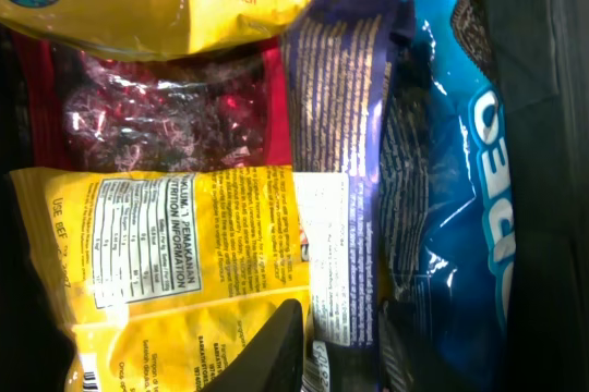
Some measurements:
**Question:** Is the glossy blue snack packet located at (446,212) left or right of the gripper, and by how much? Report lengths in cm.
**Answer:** 3.5cm to the right

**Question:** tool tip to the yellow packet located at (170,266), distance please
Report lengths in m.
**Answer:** approx. 0.056m

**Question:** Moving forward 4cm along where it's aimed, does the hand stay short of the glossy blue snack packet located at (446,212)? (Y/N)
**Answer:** N

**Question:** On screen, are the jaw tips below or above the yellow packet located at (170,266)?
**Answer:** below

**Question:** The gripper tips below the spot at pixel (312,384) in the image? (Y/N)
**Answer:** N

